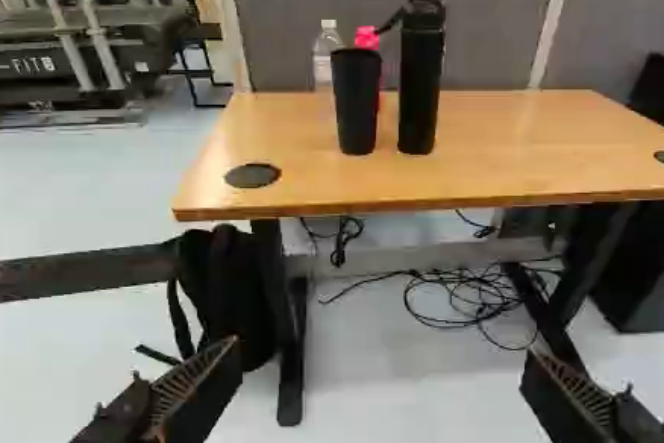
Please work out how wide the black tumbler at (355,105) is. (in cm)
7.4 cm

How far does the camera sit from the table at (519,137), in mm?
788 mm

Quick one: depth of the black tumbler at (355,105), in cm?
63.1 cm

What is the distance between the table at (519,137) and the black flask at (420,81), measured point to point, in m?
0.293 m

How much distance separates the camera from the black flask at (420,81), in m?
0.615 m

